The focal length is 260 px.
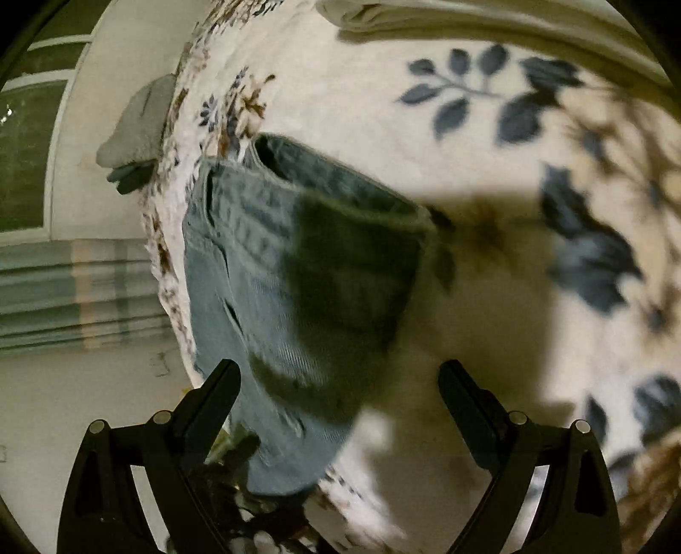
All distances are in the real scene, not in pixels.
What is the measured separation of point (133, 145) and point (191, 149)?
19.80 inches

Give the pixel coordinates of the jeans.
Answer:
(264,272)

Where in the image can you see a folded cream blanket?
(468,21)

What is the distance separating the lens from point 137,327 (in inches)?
43.09

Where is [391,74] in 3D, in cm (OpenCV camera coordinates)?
(2.4, -9.8, 8.9)

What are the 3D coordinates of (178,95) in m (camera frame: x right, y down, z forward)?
(-0.353, -0.424, 0.377)

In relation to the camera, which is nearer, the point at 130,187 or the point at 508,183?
the point at 508,183

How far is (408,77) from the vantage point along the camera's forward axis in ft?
0.28

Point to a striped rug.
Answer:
(76, 293)

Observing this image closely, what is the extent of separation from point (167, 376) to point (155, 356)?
0.473 ft

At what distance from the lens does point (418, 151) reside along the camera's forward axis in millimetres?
90

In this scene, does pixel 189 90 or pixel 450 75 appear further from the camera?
pixel 189 90

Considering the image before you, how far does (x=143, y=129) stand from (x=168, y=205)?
44.2 centimetres

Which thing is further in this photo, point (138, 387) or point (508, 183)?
point (138, 387)

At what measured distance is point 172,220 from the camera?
1.126 ft

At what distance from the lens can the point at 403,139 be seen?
0.09m

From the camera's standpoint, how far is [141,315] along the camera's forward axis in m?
1.10

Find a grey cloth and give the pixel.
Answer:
[136,124]

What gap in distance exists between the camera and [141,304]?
107.9 cm

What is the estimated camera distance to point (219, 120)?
21.2 cm
